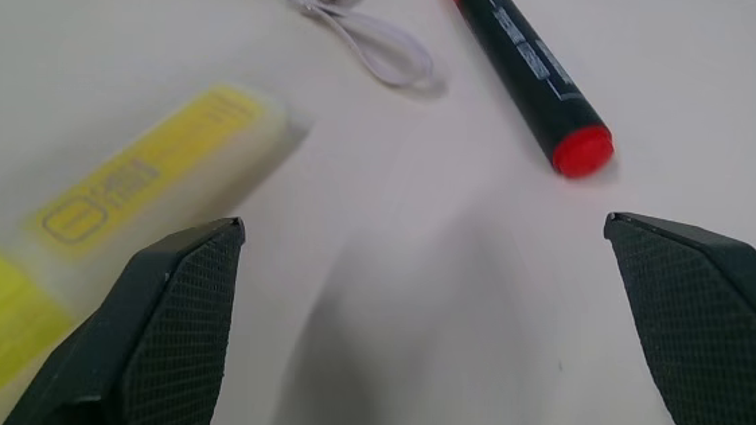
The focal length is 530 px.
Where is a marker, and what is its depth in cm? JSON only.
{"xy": [573, 137], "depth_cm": 15.5}
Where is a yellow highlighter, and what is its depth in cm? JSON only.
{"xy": [28, 287], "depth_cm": 11.3}
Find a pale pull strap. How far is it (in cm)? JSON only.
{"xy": [409, 65], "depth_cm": 18.7}
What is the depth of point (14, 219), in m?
0.138
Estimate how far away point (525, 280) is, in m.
0.140
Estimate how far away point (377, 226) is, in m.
0.148
